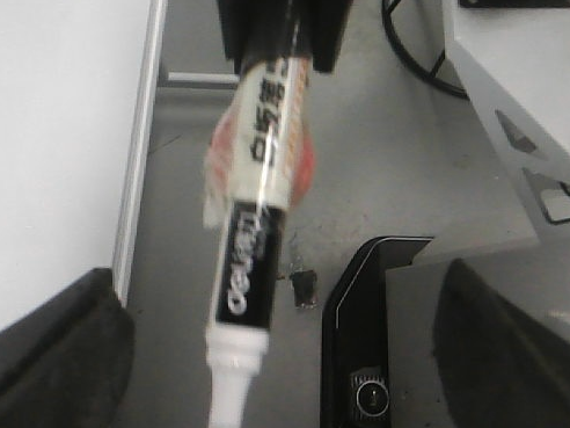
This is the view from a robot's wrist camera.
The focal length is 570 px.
In the comparison between the whiteboard near [19, 104] and the marker near [255, 230], the closer to the camera is the marker.
Measured point to point, the marker near [255, 230] and the whiteboard near [19, 104] are 31 cm apart.
In camera coordinates, pixel [440, 79] has a depth of 126 cm.
